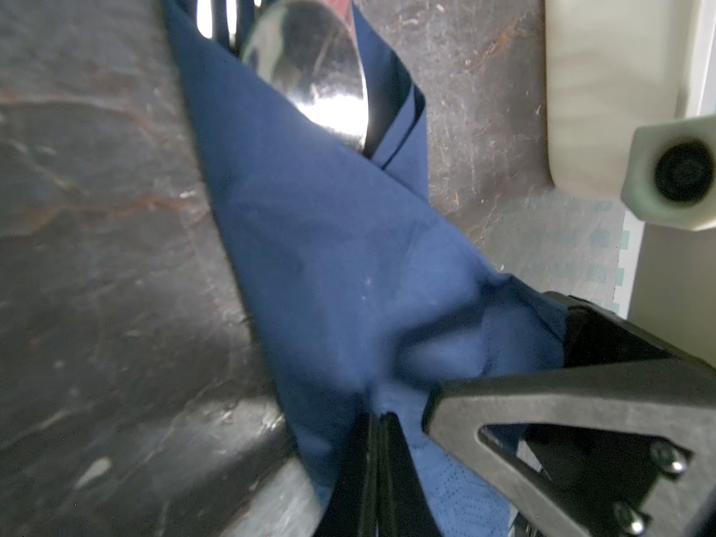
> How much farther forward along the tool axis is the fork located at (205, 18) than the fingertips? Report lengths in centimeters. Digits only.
1.5
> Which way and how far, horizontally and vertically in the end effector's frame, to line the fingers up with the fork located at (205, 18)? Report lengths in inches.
1.3 left and 4.0 up
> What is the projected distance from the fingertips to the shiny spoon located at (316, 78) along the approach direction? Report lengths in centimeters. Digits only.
2.2
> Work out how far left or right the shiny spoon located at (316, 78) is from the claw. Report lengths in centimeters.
1.3 left
